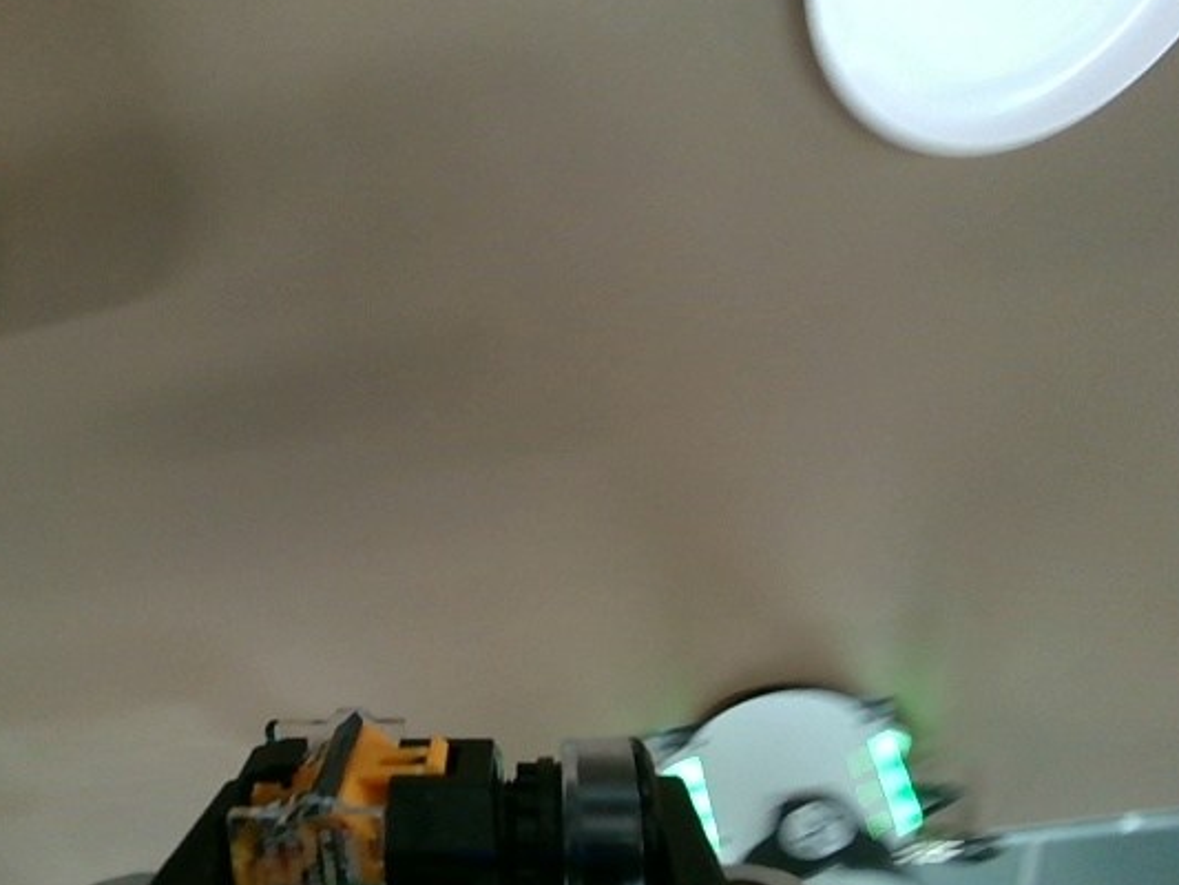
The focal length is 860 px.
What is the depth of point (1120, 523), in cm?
56.1
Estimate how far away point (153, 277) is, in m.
0.470
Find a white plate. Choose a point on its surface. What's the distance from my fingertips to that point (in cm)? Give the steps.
Where the fingertips would meet: at (452, 810), depth ≈ 16.4 cm
White plate: at (958, 58), depth ≈ 40.4 cm
Ahead = object depth − fingertip depth = 40.4 − 16.4 = 24.0 cm
Right of the fingertips ≈ 22.5 cm
Down from the fingertips ≈ -27.0 cm
Total distance = √(ahead² + right² + down²) = √(24.0² + 22.5² + (-27.0)²) = 42.6 cm
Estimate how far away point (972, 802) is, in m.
0.729
